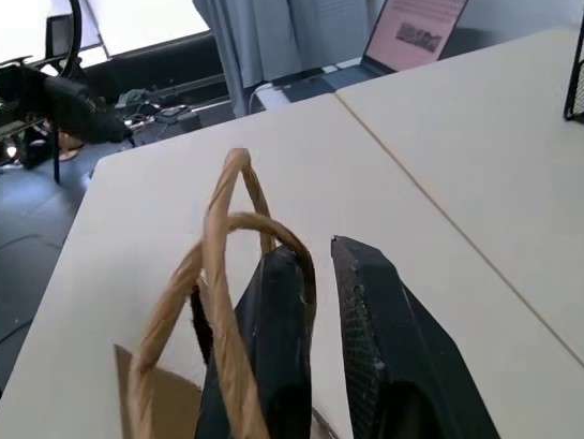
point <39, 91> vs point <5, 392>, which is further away Point <5, 392>
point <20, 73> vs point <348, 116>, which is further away Point <348, 116>
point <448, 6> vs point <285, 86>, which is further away Point <285, 86>
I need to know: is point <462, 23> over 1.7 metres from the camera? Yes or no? No
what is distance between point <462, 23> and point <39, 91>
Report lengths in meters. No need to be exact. 0.99 metres
